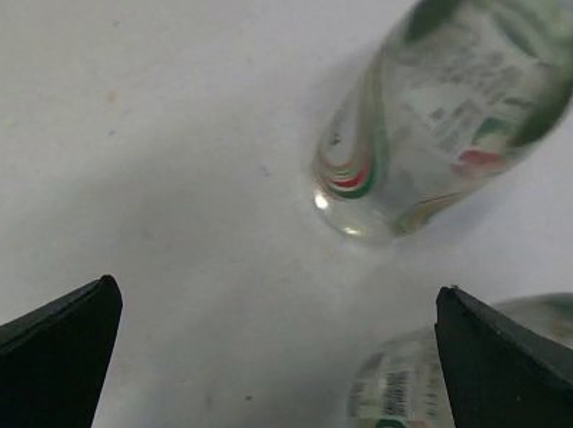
the spot at (245, 318) distance to camera: 24 cm
the spot at (40, 268) distance to camera: 23 cm
the spot at (360, 87) distance to camera: 21 cm
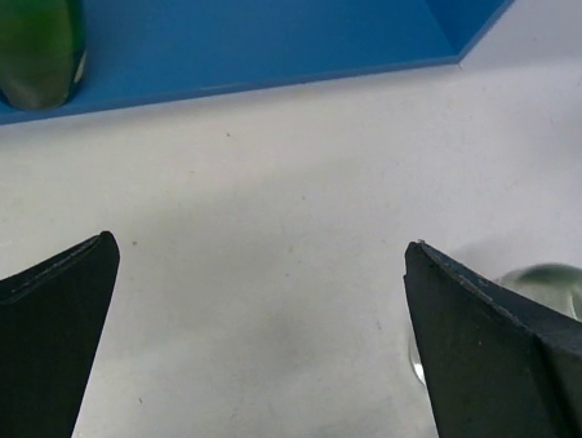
the spot at (423, 116) distance to camera: 43 cm
the spot at (27, 0) distance to camera: 24 cm
the spot at (165, 182) distance to camera: 34 cm
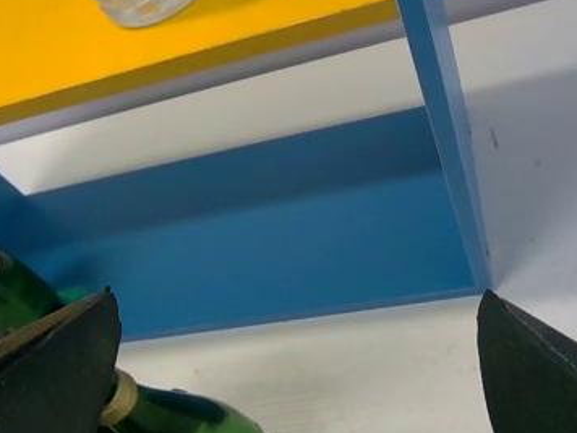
the spot at (333, 18) distance to camera: 28 cm
the spot at (93, 367) distance to camera: 13 cm
the spot at (183, 326) distance to camera: 55 cm
